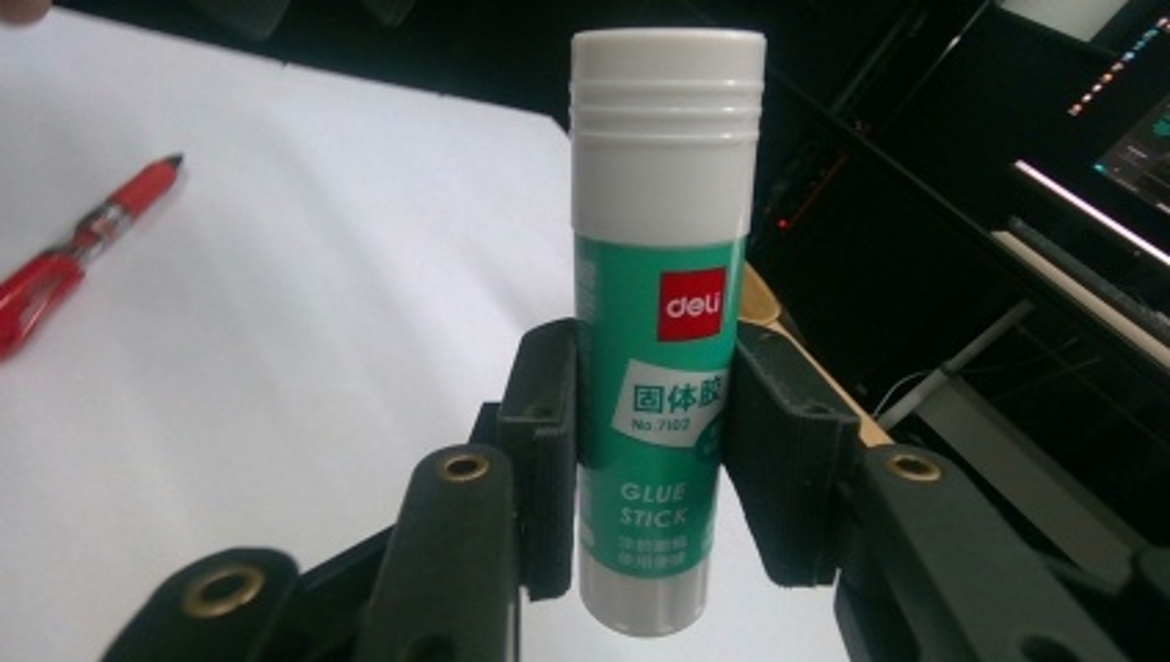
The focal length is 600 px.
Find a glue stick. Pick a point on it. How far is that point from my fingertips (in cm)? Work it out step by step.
Where the fingertips would meet: at (633, 366), depth: about 11.2 cm
Glue stick: at (669, 84), depth: about 7.0 cm
Ahead = object depth - fingertip depth = 7.0 - 11.2 = -4.2 cm
Right of the fingertips: about 0.1 cm
Down from the fingertips: about -3.5 cm
Straight-line distance = sqrt(ahead^2 + right^2 + down^2) = sqrt((-4.2)^2 + 0.1^2 + (-3.5)^2) = 5.5 cm
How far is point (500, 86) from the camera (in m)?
1.349
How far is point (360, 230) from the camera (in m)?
0.318
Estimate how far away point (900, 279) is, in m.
1.701
